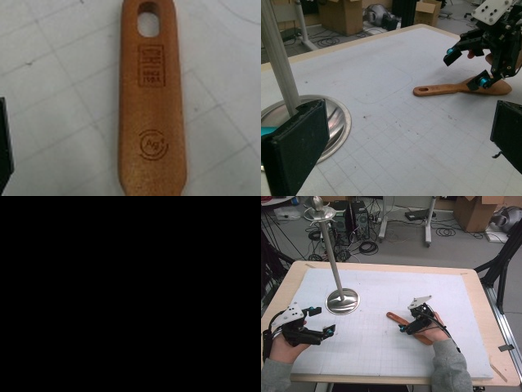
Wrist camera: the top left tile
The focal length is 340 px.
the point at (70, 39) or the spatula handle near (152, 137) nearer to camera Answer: the spatula handle near (152, 137)
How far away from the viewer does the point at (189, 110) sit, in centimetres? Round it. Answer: roughly 14 cm
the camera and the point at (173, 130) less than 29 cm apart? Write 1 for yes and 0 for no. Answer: 1
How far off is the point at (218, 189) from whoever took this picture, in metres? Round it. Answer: roughly 0.12 m
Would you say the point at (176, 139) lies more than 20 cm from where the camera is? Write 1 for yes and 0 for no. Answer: 0
